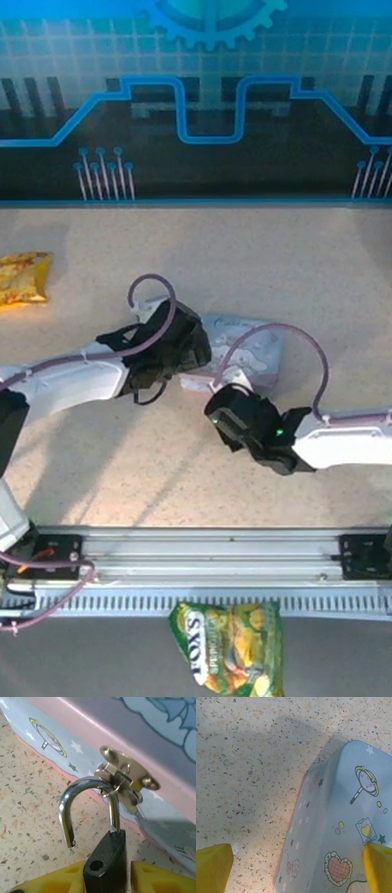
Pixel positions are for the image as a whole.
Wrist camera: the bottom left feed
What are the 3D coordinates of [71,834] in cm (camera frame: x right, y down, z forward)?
(-1.2, 1.9, 8.7)

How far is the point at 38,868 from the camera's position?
106mm

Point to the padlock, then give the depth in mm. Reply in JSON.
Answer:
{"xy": [103, 864], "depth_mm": 75}

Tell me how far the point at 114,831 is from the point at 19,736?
86 mm

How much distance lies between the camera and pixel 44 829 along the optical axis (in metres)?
0.113

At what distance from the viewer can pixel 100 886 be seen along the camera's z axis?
0.237ft

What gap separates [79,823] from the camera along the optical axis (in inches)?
4.55

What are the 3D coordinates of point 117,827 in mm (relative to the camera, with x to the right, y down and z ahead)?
(9, 16, 88)

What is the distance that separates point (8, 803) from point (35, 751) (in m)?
0.037

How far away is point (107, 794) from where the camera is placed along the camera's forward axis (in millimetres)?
80

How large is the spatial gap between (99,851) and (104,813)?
40 mm

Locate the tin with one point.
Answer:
(191, 749)

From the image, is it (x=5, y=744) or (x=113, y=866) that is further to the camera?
(x=5, y=744)

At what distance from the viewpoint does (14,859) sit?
0.349 ft

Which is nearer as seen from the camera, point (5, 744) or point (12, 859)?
point (12, 859)

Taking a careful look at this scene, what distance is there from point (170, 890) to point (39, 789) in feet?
0.306

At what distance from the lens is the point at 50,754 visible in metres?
0.105

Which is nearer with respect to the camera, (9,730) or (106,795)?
(106,795)

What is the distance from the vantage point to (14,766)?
0.404 feet
